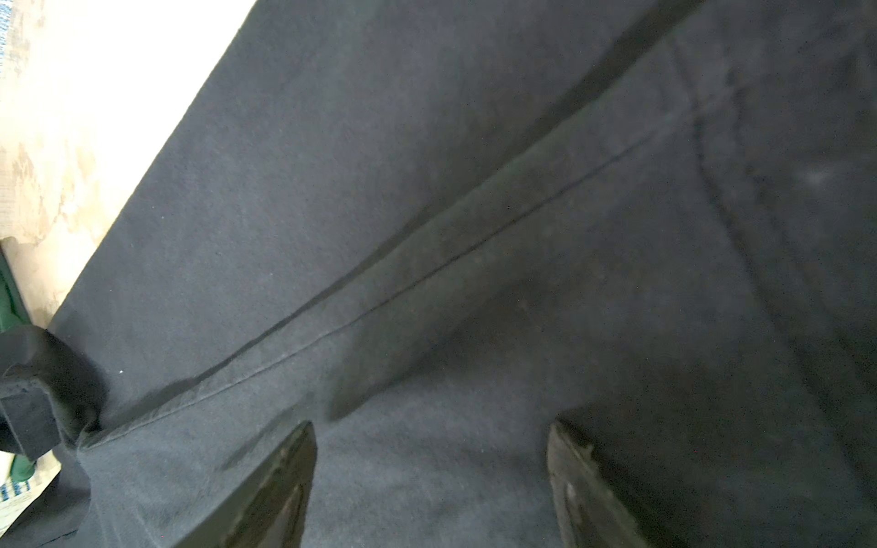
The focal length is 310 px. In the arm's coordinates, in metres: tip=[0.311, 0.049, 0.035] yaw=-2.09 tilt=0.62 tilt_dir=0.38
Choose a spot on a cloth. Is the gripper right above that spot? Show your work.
Cloth: at (467, 221)
Going straight down, the gripper lands at: (453, 419)
Gap right in the picture ~ 0.007 m
Gap up in the picture ~ 0.065 m
Picture right, in the arm's axes = (cos(yaw), sin(yaw)) = (cos(-2.09), sin(-2.09)) = (-0.496, -0.868)
Picture up, in the arm's axes = (-sin(yaw), cos(yaw)) = (0.868, -0.496)
Move = gap right * picture right + gap up * picture up = 0.007 * (-0.496, -0.868) + 0.065 * (0.868, -0.496) = (0.053, -0.038) m
Goal = tip + move = (0.311, 0.049) + (0.053, -0.038) = (0.364, 0.011) m
Distance to move = sqrt(0.053**2 + (-0.038)**2) = 0.065 m
Lined up (within 0.02 m)? 0.065 >= 0.02, so no
